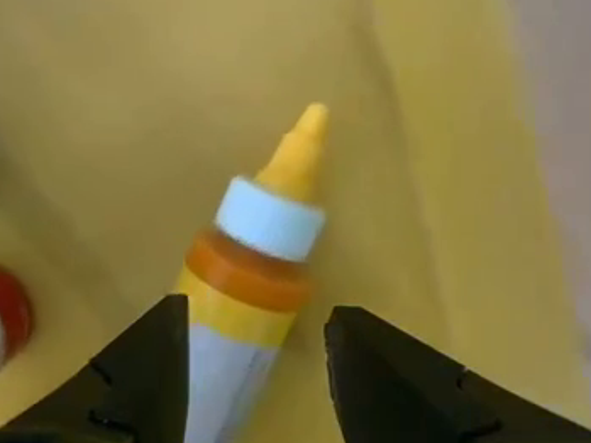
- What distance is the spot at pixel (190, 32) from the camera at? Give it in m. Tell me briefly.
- Roughly 0.160m.
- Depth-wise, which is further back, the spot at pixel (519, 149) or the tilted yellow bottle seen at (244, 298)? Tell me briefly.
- Looks like the spot at pixel (519, 149).
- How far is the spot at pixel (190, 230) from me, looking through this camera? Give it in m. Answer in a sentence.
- It's roughly 0.170m from the lens.
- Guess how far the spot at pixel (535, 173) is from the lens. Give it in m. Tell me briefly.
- Estimated at 0.171m.
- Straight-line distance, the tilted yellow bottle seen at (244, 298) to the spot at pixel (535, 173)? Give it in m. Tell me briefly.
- Just about 0.094m.
